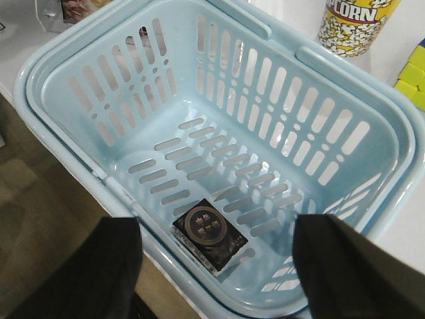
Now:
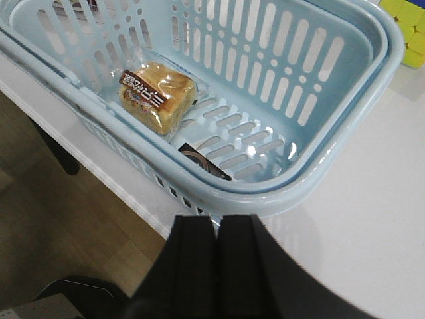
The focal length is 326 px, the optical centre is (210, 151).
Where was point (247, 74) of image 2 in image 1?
[269, 129]
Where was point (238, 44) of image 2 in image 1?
[262, 103]
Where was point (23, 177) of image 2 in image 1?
[47, 175]
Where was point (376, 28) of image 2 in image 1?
[403, 124]
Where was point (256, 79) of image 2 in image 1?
[278, 136]
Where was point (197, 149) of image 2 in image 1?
[215, 200]
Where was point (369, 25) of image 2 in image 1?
[397, 119]
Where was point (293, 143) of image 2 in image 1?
[312, 201]
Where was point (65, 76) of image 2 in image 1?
[92, 170]
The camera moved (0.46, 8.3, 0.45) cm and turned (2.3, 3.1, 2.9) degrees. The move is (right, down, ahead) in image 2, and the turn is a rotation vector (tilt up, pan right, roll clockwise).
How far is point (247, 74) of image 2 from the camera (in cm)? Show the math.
Match in image 1: (269, 129)
Lens distortion: small
With the camera's turn undone = (269, 129) rotated by (-2.3, -3.1, -2.9) degrees = (250, 140)
Shift in y = 140 - 74 = 66 px
Pixels from centre = 140 - 151 = -11 px
Depth = (focal length * move down - pixels from centre * move ahead) / shift = (326 * 8.3 - (-11) * 0.45) / 66 = (2705.8 - (-4.95)) / 66 = 2710.75 / 66 = 41.1 cm
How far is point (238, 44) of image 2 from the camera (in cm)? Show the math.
Match in image 1: (262, 103)
Lens distortion: small
With the camera's turn undone = (262, 103) rotated by (-2.3, -3.1, -2.9) degrees = (242, 114)
Shift in y = 114 - 44 = 70 px
Pixels from centre = 114 - 151 = -37 px
Depth = (focal length * move down - pixels from centre * move ahead) / shift = (326 * 8.3 - (-37) * 0.45) / 70 = (2705.8 - (-16.65)) / 70 = 2722.45 / 70 = 38.9 cm
